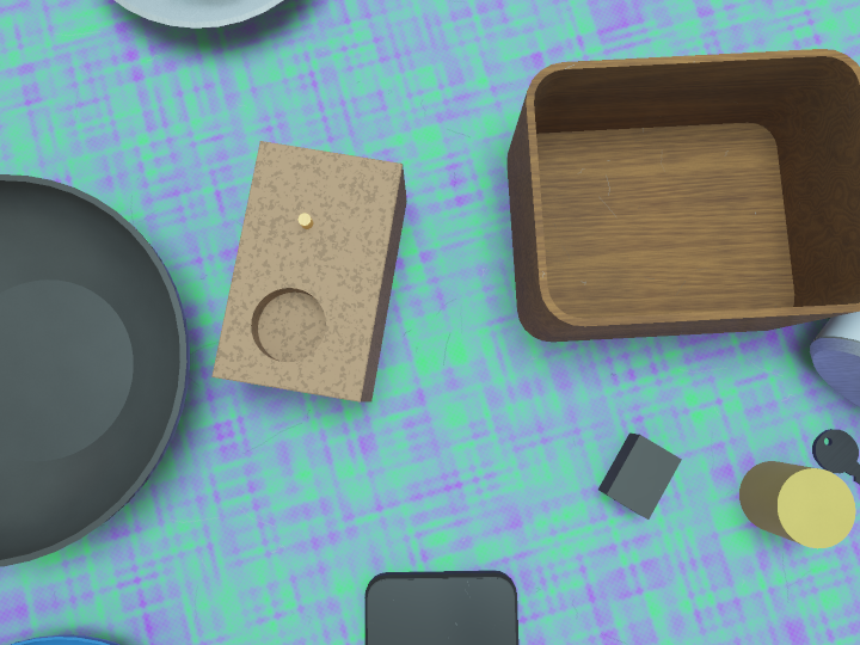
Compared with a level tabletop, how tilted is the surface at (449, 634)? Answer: 0°
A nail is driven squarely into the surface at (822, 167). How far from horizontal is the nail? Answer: 0°
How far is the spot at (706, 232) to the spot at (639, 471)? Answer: 12.8 cm
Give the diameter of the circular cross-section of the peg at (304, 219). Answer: 0.5 cm
